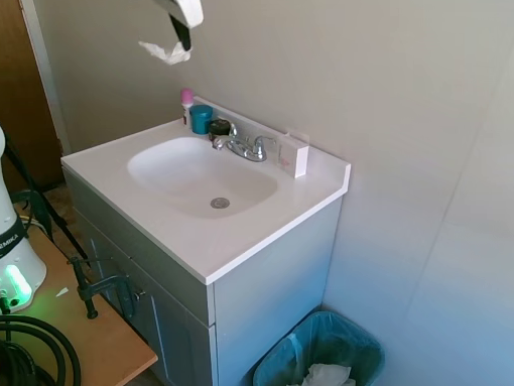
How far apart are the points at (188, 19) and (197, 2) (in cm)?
3.7
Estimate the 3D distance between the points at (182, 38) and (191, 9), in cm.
13.0
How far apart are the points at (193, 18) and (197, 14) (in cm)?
1.2
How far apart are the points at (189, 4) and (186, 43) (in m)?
0.15
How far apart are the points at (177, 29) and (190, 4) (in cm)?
12.5
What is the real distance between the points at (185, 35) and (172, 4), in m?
0.10
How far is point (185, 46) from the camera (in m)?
0.96
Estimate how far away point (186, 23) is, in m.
0.83
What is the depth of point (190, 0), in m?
0.80
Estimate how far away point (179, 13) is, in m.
0.83
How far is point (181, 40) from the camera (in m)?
0.94
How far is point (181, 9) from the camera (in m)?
0.80
